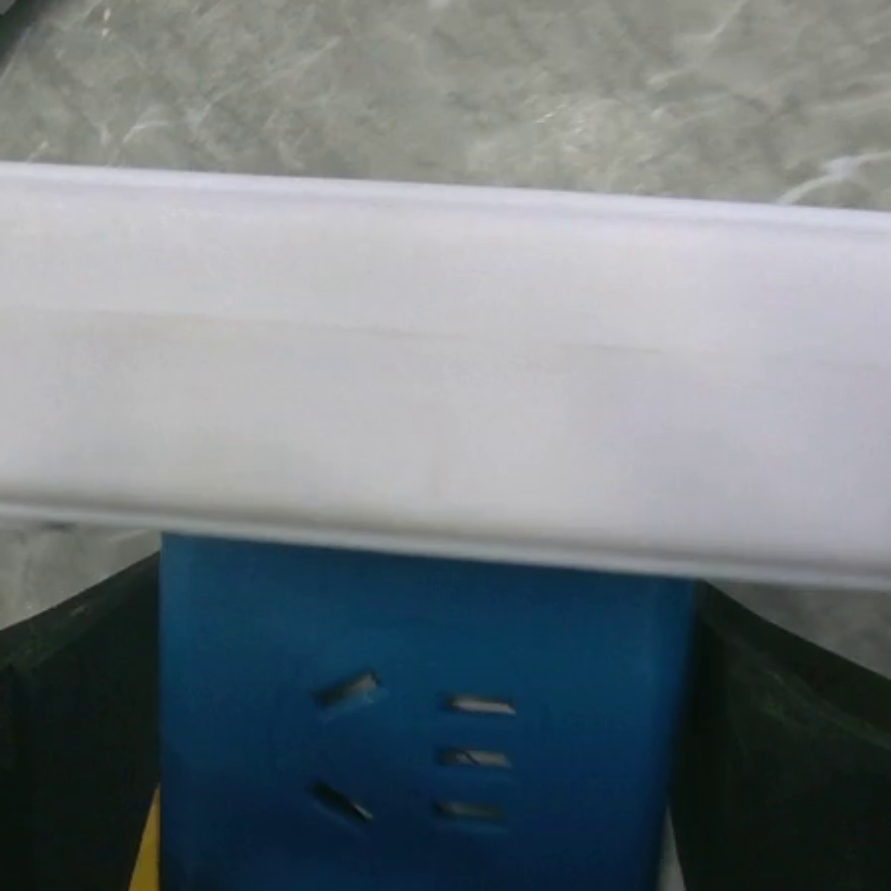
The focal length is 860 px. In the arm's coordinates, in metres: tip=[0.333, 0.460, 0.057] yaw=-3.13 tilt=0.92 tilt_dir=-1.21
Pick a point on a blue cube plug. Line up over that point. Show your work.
Blue cube plug: pixel (421, 743)
Spot straight below the gripper: (498, 544)
Error right in the picture ~ 0.027 m, ignoring height (the point only appears left of the landing spot because of the viewpoint)
Error up in the picture ~ -0.010 m
Picture right, in the arm's axes = (cos(yaw), sin(yaw)) = (cos(-3.13), sin(-3.13)) = (-1.000, -0.012)
Picture up, in the arm's axes = (-sin(yaw), cos(yaw)) = (0.012, -1.000)
Move = error right * picture right + error up * picture up = 0.027 * (-1.000, -0.012) + (-0.010) * (0.012, -1.000) = (-0.027, 0.010) m
Target = tip + move = (0.333, 0.460) + (-0.027, 0.010) = (0.306, 0.470) m
Distance to move = sqrt((-0.027)**2 + 0.010**2) = 0.029 m
Lined up already (within 0.02 m)? 0.029 >= 0.02, so no
